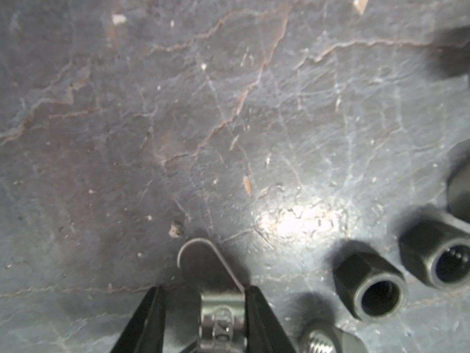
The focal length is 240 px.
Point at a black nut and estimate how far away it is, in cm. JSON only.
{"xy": [370, 282], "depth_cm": 8.6}
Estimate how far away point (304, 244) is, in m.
0.095
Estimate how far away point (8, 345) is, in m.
0.098
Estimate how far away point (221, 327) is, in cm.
9.1
